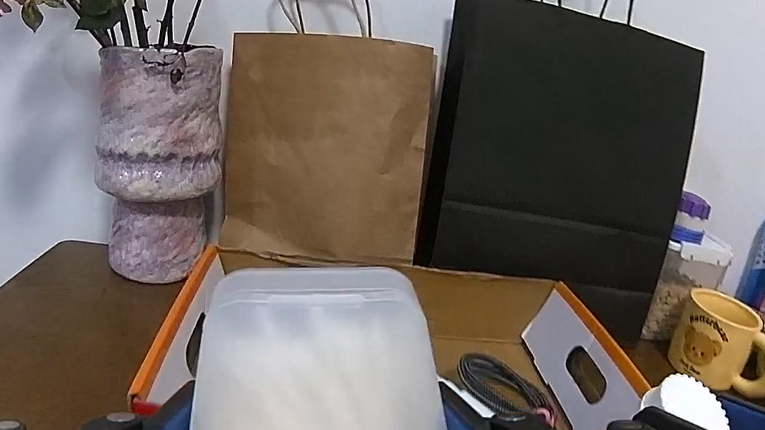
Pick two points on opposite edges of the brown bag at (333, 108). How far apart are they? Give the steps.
Physical span ≈ 20.5 cm
Opposite edges: (229, 97), (428, 119)
Apparent span = sqrt((428 - 229)^2 + (119 - 97)^2) = 200 px
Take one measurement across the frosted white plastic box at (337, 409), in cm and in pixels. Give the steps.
Physical span ≈ 5.6 cm
Opposite edges: (193, 408), (442, 411)
Apparent span = sqrt((442 - 193)^2 + (411 - 408)^2) = 249 px
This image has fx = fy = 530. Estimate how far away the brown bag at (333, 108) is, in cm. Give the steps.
Distance from the camera = focal length * physical span / apparent span = 530 * 20.5 / 200 = 54.3 cm
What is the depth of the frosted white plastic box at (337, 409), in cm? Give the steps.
Distance from the camera = focal length * physical span / apparent span = 530 * 5.6 / 249 = 11.9 cm
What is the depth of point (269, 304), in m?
0.140
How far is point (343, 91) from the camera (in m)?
0.503
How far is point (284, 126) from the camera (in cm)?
52.5
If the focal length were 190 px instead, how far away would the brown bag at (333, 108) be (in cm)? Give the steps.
Distance from the camera = focal length * physical span / apparent span = 190 * 20.5 / 200 = 19.5 cm
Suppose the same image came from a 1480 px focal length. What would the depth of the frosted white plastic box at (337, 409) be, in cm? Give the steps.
Distance from the camera = focal length * physical span / apparent span = 1480 * 5.6 / 249 = 33.3 cm
